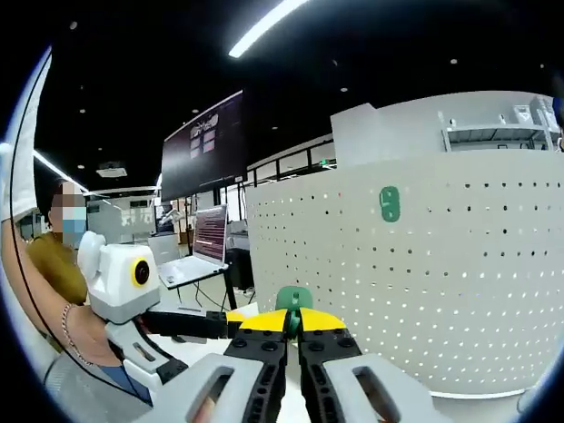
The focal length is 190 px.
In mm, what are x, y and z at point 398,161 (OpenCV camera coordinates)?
(143, -64, 202)

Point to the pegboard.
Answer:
[460,269]

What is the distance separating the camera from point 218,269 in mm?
681

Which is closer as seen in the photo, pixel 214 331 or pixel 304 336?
pixel 304 336

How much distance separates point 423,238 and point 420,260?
27mm

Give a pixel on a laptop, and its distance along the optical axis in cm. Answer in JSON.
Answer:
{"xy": [202, 246], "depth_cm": 85.3}

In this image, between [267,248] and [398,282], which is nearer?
[398,282]

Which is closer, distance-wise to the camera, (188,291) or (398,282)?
(398,282)

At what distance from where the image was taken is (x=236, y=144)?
60.6 centimetres

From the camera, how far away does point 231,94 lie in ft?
2.069

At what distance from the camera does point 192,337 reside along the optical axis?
160 millimetres

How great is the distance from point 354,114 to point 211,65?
86.25 inches

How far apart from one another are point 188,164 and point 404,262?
83.5cm

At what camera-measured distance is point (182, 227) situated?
4189 mm

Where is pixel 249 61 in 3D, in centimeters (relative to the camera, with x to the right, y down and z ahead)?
(-42.1, -185.2, 180.5)

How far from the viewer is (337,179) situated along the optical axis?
27.4 cm

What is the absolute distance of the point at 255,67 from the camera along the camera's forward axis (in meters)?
1.936

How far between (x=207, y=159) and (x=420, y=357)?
0.828 metres

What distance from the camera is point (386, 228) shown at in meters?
0.221
